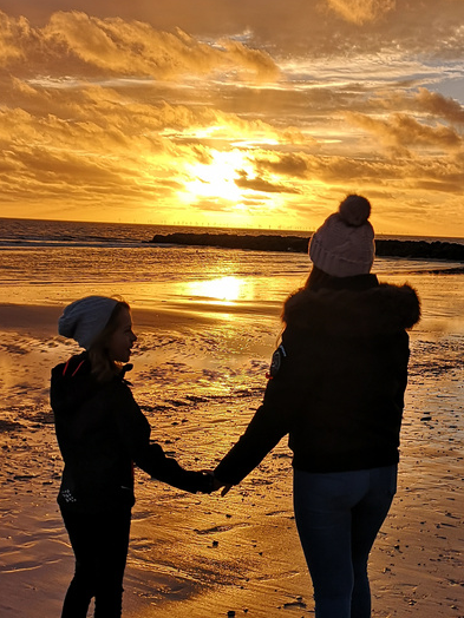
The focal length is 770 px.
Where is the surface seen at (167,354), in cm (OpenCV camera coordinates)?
(-128, 94, 1561)

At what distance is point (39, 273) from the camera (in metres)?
34.6

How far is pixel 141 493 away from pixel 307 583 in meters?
2.34

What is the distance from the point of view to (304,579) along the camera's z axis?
5.18 metres

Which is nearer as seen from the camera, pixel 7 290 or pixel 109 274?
pixel 7 290

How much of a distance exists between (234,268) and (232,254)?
21.2 m

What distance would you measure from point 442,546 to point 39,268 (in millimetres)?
33678

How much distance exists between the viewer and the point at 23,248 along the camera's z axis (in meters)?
55.8

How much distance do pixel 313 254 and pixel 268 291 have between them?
26.6 metres

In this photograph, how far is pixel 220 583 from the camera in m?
5.12

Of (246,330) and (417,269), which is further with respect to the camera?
(417,269)

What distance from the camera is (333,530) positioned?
349cm

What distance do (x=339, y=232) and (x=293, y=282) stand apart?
1242 inches

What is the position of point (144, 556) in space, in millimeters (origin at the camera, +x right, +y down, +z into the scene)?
(-656, 1839, 5606)

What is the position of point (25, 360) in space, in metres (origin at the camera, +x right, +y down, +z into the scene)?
(-3.65, 0.96, 14.09)

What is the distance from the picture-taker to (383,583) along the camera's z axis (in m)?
5.08

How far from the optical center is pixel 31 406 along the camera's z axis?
10544 mm

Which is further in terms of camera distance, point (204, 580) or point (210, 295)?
point (210, 295)

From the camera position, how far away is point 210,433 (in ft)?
30.6

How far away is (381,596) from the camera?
489cm

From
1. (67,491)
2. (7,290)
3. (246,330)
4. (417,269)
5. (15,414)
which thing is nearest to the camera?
(67,491)

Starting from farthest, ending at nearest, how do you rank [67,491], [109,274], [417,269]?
1. [417,269]
2. [109,274]
3. [67,491]

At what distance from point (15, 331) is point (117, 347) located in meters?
14.1
